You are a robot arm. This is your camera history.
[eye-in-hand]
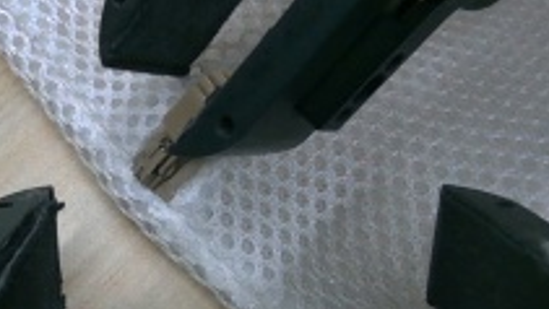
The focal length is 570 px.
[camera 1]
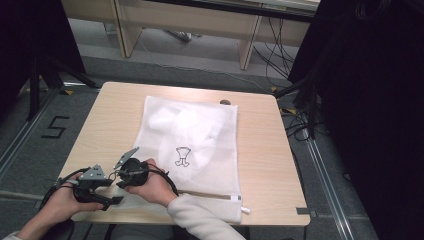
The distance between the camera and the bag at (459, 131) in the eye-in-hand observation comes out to one hundred thirty-six millimetres.
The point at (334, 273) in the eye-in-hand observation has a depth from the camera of one hundred sixteen millimetres.
